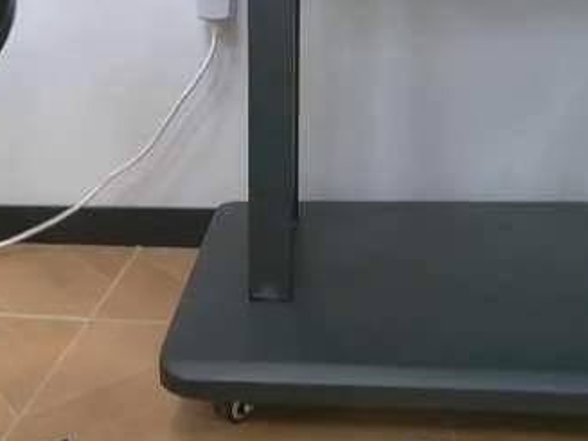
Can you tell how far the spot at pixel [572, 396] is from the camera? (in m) About 0.55 metres from the camera.
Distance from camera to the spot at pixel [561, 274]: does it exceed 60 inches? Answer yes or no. No.
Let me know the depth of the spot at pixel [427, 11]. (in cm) Looks like 91 centimetres.
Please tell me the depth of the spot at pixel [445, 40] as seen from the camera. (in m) It's 0.92 metres away.
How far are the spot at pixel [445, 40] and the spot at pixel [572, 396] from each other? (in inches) They're about 20 inches apart.
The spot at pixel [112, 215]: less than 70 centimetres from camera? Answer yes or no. No.
